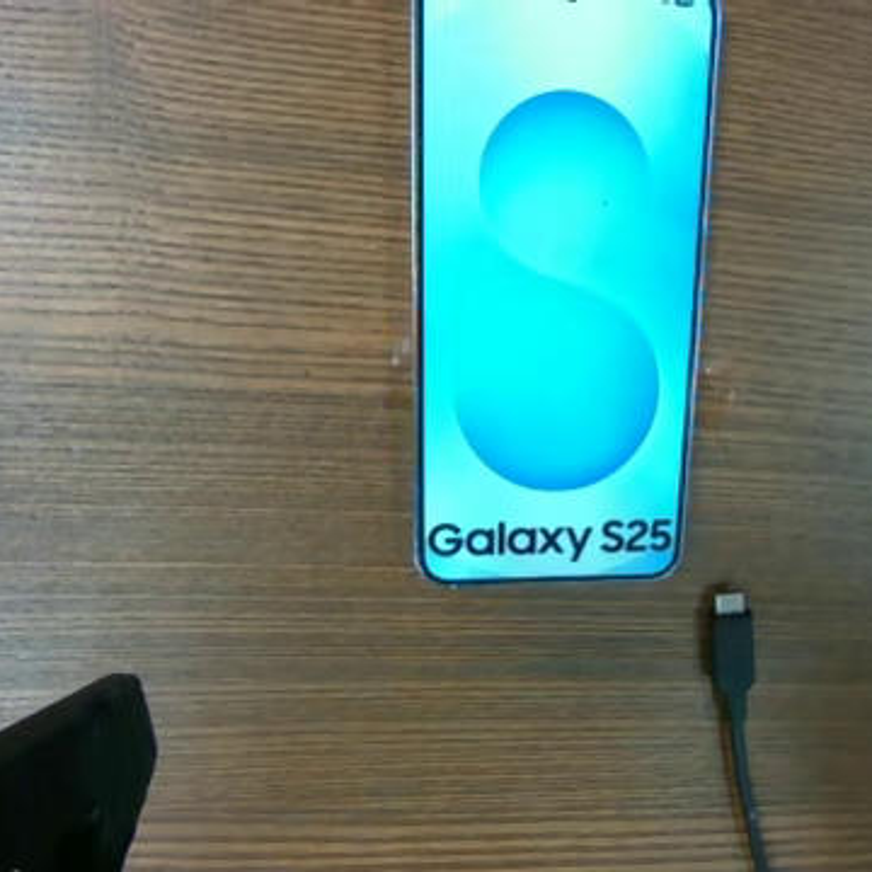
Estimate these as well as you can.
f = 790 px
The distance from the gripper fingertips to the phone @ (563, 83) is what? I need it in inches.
Roughly 6 inches

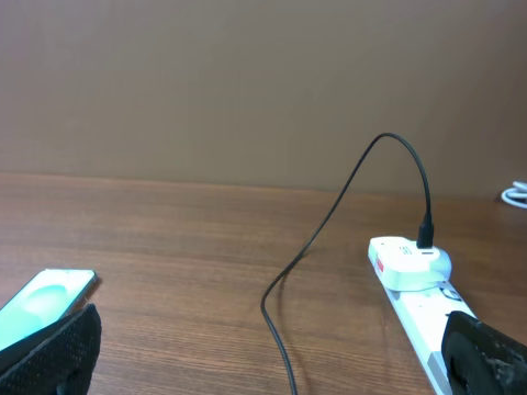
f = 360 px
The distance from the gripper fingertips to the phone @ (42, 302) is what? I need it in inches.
Roughly 14 inches

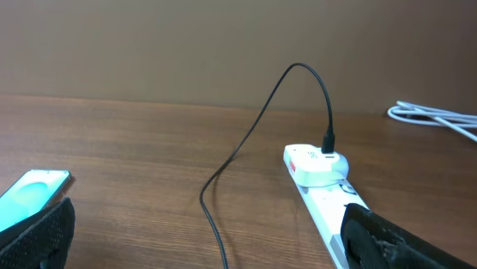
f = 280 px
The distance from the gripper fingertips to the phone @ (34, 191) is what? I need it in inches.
Roughly 14 inches

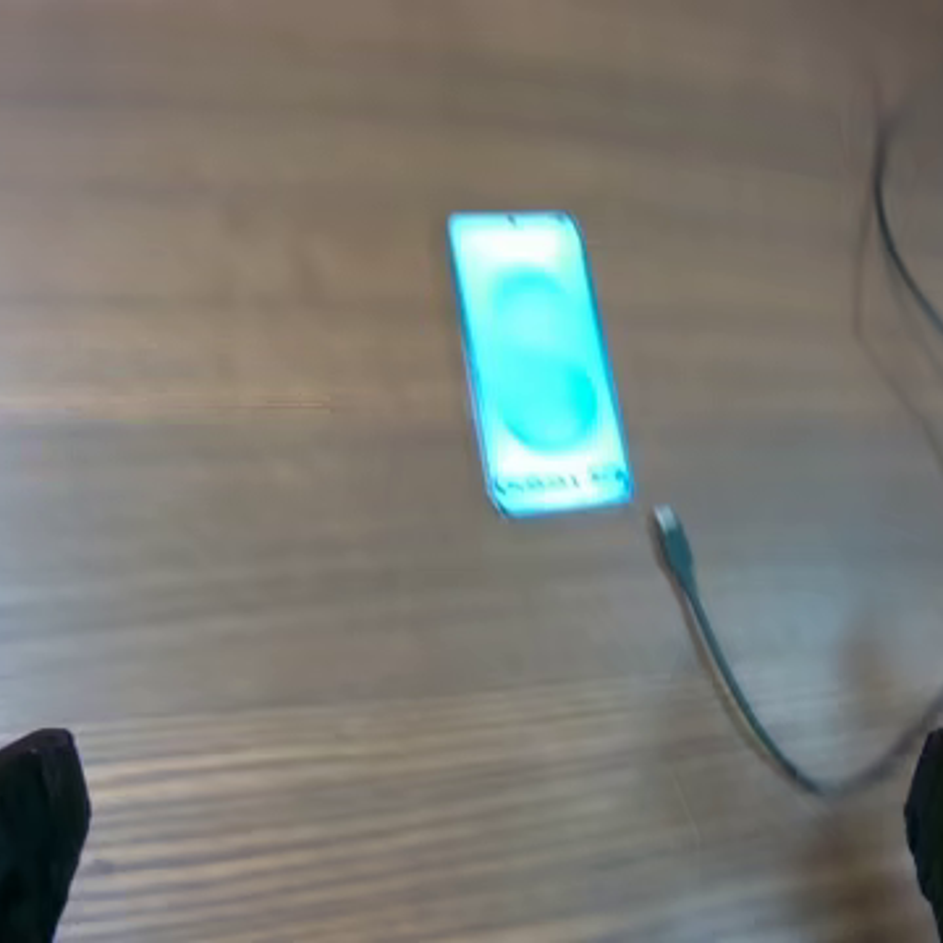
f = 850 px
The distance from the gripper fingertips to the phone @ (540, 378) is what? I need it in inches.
Roughly 13 inches

